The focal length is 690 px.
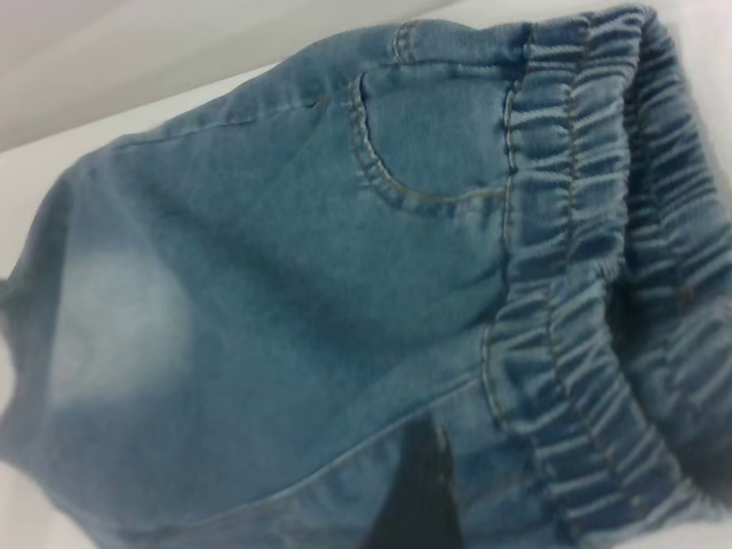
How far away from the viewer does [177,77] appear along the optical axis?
0.59 metres

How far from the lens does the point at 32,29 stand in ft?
1.81

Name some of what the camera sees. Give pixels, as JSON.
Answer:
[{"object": "ruched band", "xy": [583, 287]}]

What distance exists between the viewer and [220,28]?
0.51 metres

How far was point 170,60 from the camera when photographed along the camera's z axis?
0.57 m

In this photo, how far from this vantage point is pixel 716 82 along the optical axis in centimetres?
27.1

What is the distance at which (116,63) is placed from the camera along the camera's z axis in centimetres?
59.5

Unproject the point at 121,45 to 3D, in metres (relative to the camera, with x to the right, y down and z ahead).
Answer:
(-0.191, -0.190, 0.563)

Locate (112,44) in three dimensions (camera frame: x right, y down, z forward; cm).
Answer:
(-19.8, -19.0, 56.2)

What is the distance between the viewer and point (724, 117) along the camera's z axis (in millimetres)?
267

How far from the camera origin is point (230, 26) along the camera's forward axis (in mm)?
502
